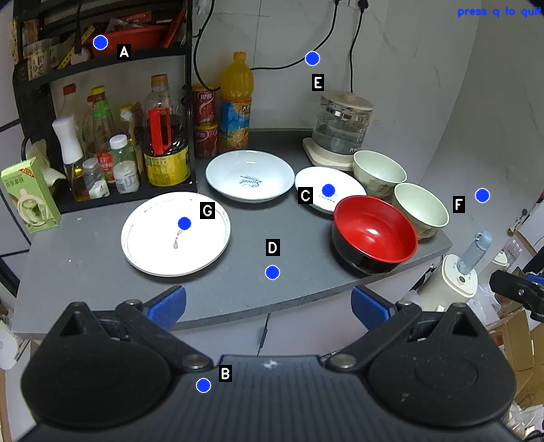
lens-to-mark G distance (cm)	46.5
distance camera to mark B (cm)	4.9
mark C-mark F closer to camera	mark C
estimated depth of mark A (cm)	30.2
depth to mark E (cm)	60.3
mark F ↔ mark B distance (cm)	122.6
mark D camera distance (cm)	41.8
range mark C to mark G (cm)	34.3
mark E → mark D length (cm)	59.7
